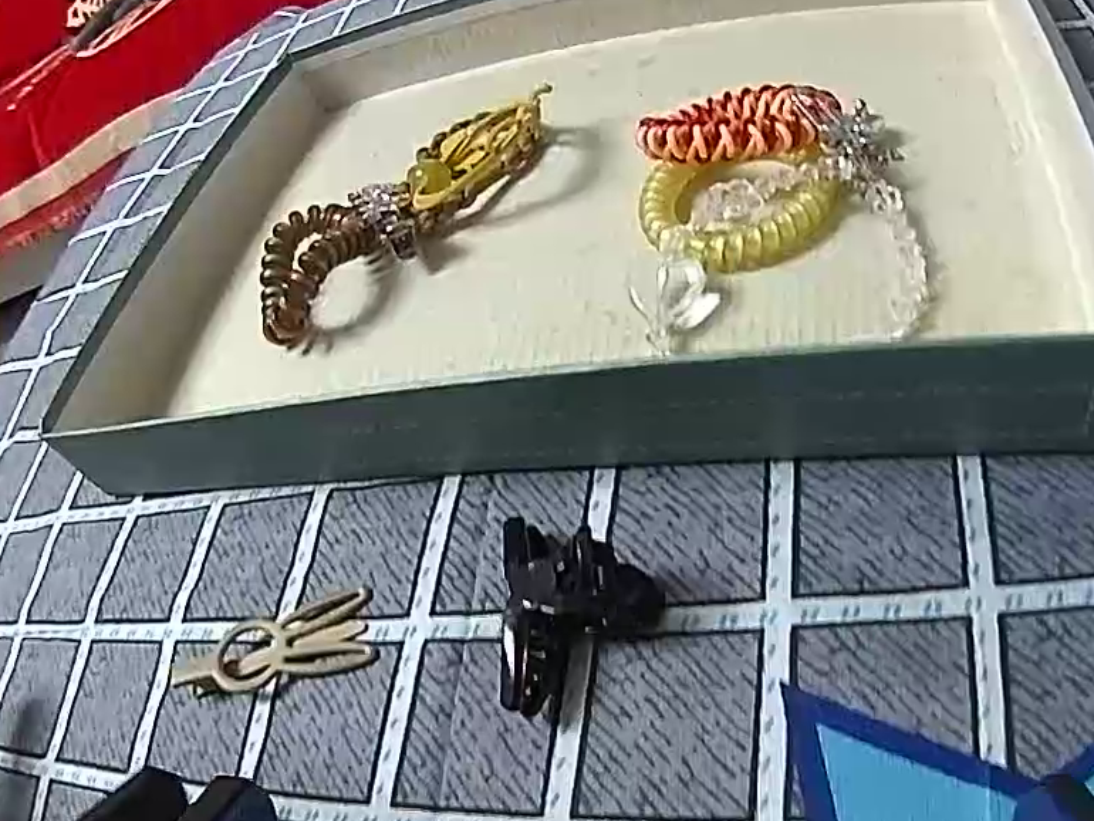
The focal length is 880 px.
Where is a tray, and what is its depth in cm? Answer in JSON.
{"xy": [455, 345], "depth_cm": 22.7}
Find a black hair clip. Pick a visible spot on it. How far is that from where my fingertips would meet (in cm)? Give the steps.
Where the fingertips would meet: at (647, 778), depth: about 12.9 cm
Black hair clip: at (566, 588), depth: about 16.5 cm
Forward = object depth - fingertip depth = 16.5 - 12.9 = 3.6 cm
Right of the fingertips: about -1.5 cm
Down from the fingertips: about -2.7 cm
Distance = sqrt(forward^2 + right^2 + down^2) = sqrt(3.6^2 + (-1.5)^2 + (-2.7)^2) = 4.7 cm
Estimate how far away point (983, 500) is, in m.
0.166
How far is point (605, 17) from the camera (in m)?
0.295
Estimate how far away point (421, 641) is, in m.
0.186
